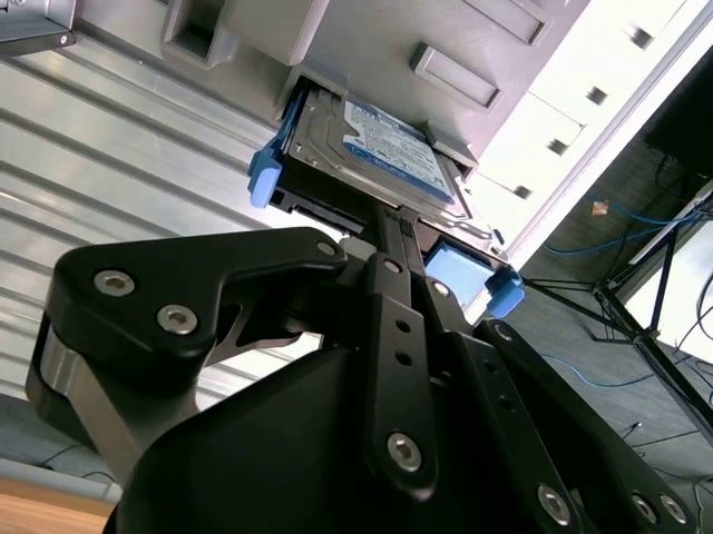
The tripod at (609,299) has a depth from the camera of 1219 millimeters.
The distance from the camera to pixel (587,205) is 1252 millimeters.
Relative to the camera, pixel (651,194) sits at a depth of 1233 millimeters.
